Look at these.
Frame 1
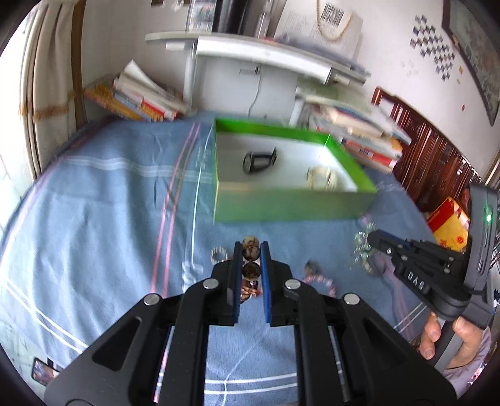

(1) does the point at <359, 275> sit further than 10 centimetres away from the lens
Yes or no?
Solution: yes
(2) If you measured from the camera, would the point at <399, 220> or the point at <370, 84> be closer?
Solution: the point at <399, 220>
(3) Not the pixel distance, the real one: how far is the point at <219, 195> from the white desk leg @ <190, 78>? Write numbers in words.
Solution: forty-three centimetres
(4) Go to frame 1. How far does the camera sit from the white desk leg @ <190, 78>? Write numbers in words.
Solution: forty-five centimetres
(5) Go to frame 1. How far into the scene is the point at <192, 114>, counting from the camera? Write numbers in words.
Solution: fifty-three centimetres
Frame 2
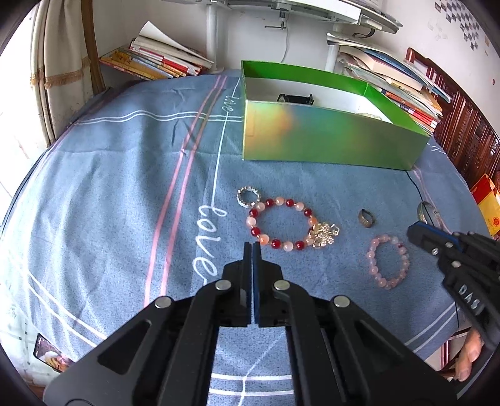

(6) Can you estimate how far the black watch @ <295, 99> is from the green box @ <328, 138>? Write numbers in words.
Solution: fifteen centimetres
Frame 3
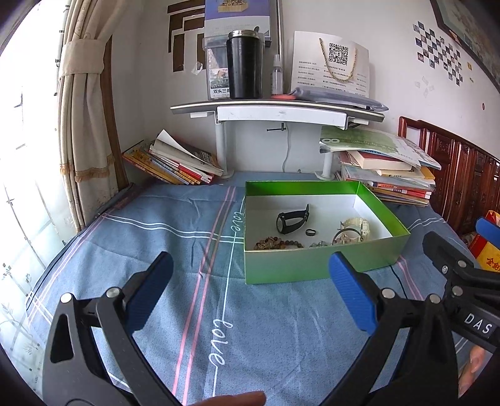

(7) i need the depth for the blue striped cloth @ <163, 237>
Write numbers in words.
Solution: thirty-five centimetres
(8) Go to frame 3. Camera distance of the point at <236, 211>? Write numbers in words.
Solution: forty-four centimetres
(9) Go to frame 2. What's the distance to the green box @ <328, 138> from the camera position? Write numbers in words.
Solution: nineteen centimetres
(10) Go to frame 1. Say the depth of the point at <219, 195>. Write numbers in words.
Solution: twenty-three centimetres
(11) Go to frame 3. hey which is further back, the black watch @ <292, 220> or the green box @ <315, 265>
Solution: the black watch
